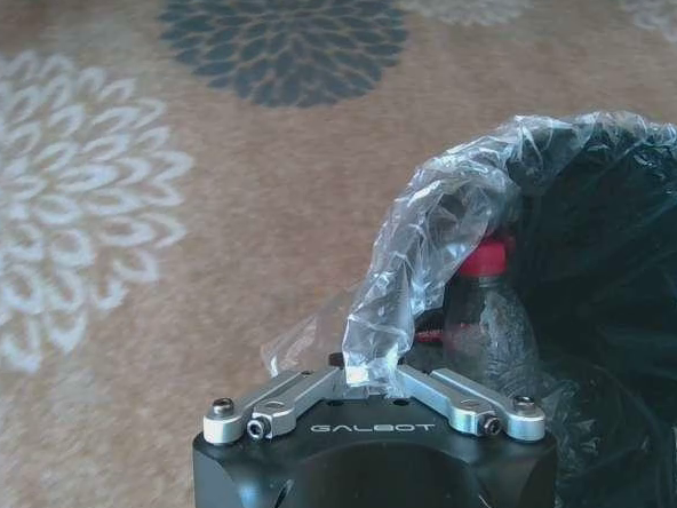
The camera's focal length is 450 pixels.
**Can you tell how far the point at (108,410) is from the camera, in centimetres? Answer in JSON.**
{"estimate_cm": 41.8}

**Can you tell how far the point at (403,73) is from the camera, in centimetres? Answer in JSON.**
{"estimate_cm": 66.5}

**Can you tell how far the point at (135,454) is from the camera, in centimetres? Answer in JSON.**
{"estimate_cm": 40.5}

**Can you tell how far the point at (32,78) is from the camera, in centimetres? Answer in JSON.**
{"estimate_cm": 57.7}

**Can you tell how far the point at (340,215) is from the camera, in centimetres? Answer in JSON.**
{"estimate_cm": 54.5}

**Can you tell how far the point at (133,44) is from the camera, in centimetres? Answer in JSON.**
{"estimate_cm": 62.6}

